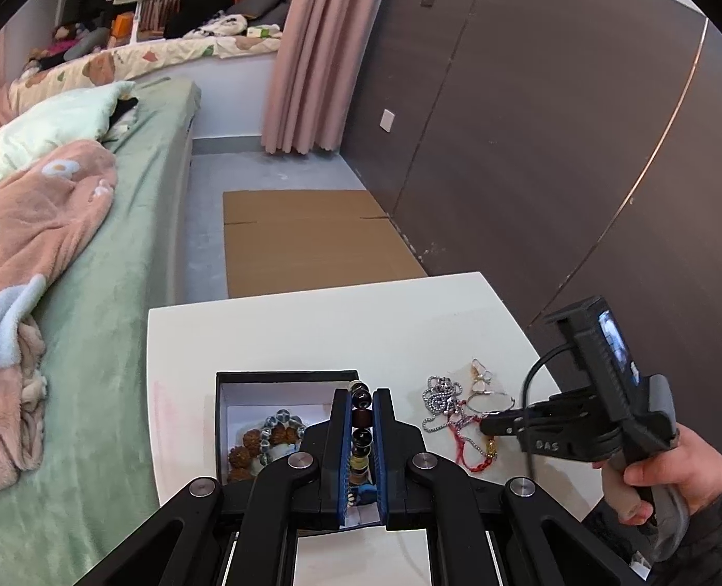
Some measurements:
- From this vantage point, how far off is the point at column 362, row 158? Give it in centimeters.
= 153.2
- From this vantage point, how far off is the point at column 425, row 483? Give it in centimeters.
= 7.0
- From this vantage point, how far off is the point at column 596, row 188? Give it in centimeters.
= 54.3
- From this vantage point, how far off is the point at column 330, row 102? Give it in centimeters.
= 142.6
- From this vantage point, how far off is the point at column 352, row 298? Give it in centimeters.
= 36.7
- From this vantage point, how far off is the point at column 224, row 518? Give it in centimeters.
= 5.9
